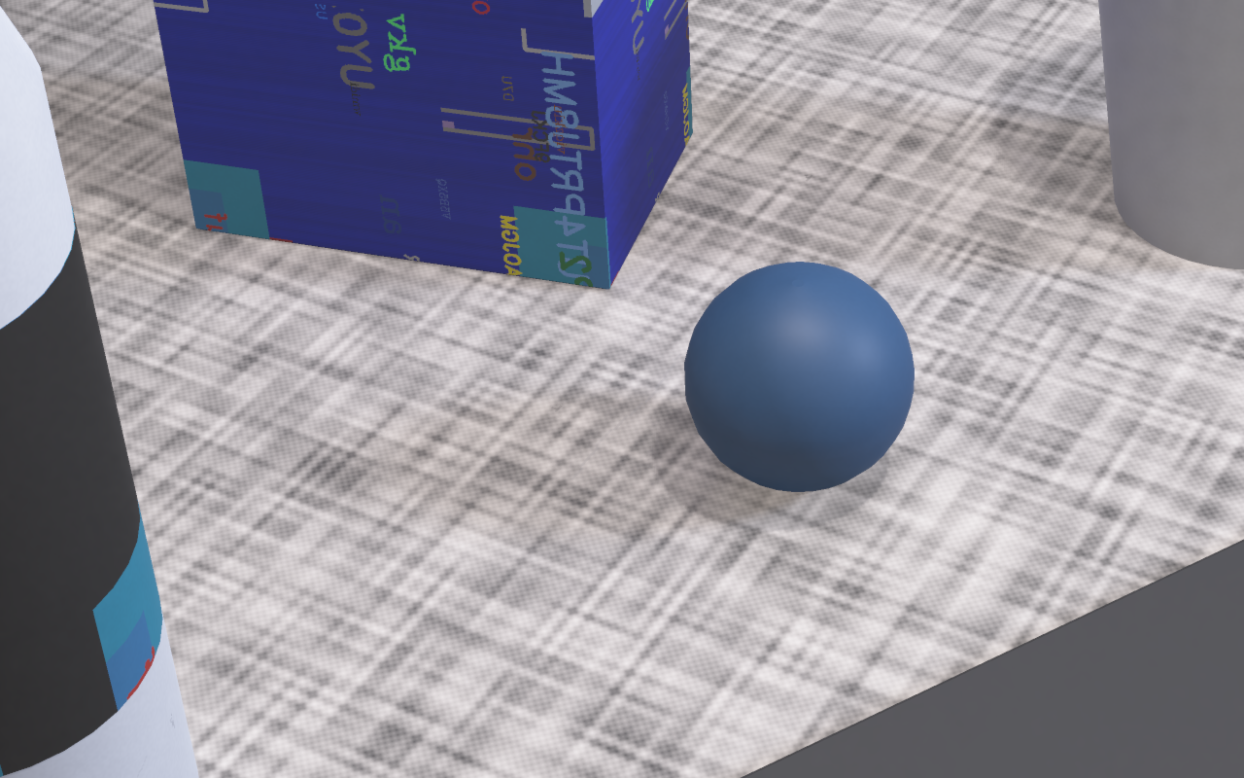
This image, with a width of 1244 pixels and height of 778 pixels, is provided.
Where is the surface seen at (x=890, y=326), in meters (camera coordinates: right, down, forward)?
(0.049, -0.011, 0.457)

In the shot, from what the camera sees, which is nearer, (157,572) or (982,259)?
(157,572)

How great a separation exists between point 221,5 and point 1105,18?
18.0 cm

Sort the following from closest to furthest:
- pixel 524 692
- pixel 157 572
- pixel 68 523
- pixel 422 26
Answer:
pixel 68 523 → pixel 524 692 → pixel 157 572 → pixel 422 26

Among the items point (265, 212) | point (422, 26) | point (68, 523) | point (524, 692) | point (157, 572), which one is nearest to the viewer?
point (68, 523)

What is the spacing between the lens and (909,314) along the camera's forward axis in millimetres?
517

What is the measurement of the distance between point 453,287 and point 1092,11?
0.182 metres

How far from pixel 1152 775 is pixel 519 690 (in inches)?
4.31

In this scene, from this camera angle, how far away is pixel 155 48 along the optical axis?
2.025ft

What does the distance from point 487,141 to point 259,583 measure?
108mm

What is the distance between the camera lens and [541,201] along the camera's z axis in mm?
519

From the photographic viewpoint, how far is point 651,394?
501 millimetres

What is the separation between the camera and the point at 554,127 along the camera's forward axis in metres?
0.506

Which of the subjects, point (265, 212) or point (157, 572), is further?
point (265, 212)

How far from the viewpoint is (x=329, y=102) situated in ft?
1.706

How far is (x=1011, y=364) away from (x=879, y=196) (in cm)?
6.5

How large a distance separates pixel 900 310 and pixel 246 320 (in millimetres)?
136

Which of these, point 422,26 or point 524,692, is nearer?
point 524,692

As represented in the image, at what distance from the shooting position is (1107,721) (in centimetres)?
40.8

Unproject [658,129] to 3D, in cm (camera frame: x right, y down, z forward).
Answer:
(0.8, -5.6, 54.5)

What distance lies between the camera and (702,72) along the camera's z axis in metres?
0.595

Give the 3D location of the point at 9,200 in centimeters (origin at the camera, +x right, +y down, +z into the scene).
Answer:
(-8.0, -2.5, 32.8)

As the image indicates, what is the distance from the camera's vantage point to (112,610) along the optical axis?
1.226 ft
